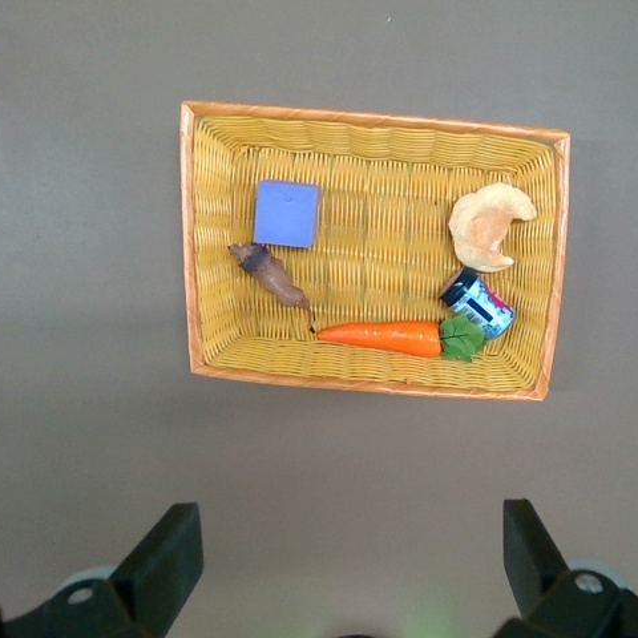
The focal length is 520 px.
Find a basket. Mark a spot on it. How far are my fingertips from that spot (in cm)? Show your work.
Where the fingertips would meet: at (354, 508), depth ~ 16.4 cm
Basket: at (392, 173), depth ~ 57.7 cm
Ahead = object depth - fingertip depth = 57.7 - 16.4 = 41.3 cm
Right of the fingertips ~ 1.5 cm
Down from the fingertips ~ -22.5 cm
Straight-line distance = sqrt(ahead**2 + right**2 + down**2) = sqrt(41.3**2 + 1.5**2 + (-22.5)**2) = 47.1 cm
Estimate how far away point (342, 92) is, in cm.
57.0
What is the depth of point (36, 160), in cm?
58.3
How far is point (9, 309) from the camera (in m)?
0.609
